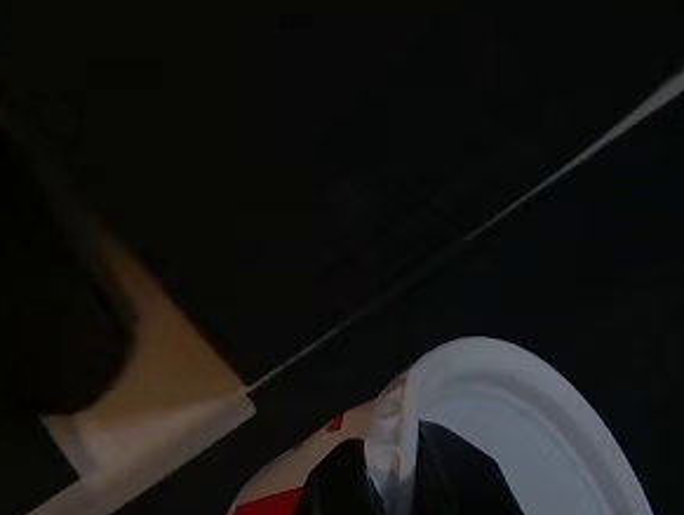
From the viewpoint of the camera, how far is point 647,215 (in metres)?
0.569

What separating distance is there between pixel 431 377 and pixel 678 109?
1.640ft

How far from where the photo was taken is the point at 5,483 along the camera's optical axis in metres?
0.541

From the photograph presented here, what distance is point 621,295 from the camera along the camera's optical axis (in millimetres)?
555

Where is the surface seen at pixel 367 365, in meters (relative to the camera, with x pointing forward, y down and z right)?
(0.556, 0.063, 0.014)

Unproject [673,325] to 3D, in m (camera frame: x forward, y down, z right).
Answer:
(0.548, 0.039, 0.187)

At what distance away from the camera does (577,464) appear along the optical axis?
6.36 inches

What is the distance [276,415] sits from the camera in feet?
1.809

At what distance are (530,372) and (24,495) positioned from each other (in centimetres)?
45.6

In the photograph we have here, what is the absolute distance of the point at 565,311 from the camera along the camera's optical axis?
55.6 cm

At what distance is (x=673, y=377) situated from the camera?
53.9cm

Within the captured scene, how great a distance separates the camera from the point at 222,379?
556mm

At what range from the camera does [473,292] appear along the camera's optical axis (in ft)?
1.847

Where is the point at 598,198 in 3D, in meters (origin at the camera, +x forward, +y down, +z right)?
(0.574, -0.035, 0.152)

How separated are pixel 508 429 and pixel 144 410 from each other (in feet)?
1.395
